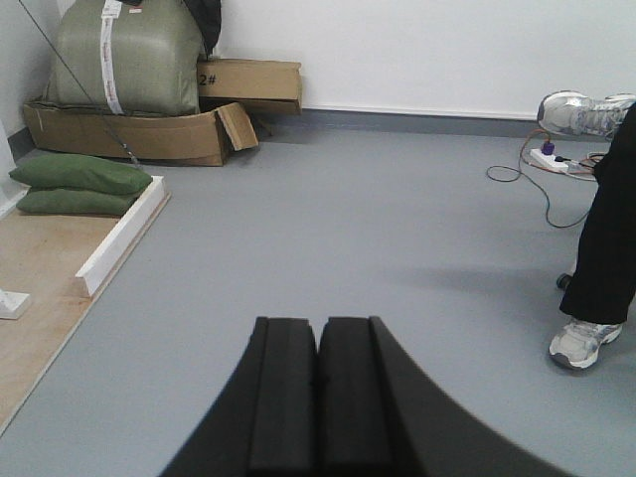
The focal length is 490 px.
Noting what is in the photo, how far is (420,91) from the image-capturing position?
8.593 ft

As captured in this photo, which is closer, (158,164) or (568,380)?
(568,380)

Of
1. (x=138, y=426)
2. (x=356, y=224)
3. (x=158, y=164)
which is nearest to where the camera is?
(x=138, y=426)

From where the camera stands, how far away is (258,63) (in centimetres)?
249.7

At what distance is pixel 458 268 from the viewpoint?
1.688 m

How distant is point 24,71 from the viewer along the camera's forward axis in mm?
2351

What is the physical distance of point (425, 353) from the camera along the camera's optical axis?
53.27 inches

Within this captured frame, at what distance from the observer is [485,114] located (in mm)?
2648

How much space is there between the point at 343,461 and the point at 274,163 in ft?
7.643

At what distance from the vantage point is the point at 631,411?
3.943ft

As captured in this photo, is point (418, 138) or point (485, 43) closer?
point (485, 43)

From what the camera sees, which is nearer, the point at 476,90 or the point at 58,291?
the point at 58,291

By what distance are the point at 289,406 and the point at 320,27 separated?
2602 mm

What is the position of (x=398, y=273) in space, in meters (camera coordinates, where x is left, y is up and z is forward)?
(-0.281, -0.171, 1.655)

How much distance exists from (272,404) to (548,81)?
9.186 feet

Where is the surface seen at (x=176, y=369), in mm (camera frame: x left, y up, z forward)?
(362, -382, 1291)

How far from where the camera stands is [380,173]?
2.318 meters

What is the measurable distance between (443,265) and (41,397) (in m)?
1.242

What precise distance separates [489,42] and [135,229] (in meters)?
1.880

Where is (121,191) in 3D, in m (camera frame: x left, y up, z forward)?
(0.721, 0.118, 1.846)

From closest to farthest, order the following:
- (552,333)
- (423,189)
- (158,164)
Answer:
(552,333), (423,189), (158,164)

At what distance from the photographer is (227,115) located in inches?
89.51

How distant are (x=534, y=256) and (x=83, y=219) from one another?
1664 millimetres
